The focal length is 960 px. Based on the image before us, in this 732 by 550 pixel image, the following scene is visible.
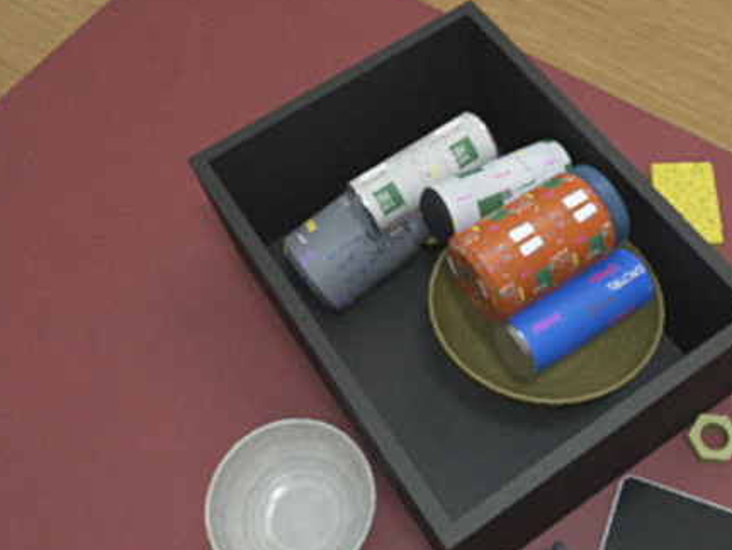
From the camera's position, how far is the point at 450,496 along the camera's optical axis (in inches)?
33.22

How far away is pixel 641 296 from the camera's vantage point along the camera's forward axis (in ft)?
2.566

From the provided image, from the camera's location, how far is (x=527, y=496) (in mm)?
677

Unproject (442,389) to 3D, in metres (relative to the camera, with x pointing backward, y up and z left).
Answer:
(-0.890, -0.105, -0.071)

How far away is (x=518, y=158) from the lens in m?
0.817

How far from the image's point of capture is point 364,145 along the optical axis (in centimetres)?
94.6

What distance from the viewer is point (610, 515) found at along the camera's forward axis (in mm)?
812

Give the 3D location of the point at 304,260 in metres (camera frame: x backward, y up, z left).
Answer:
(-0.874, 0.013, 0.054)

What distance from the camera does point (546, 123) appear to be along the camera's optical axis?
33.70 inches

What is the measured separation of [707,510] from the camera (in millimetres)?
800

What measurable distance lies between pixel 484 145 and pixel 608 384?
0.231 m

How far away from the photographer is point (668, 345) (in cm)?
87.6

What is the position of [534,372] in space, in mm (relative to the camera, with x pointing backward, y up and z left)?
(-761, -78, -134)

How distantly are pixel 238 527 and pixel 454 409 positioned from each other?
21.2 cm
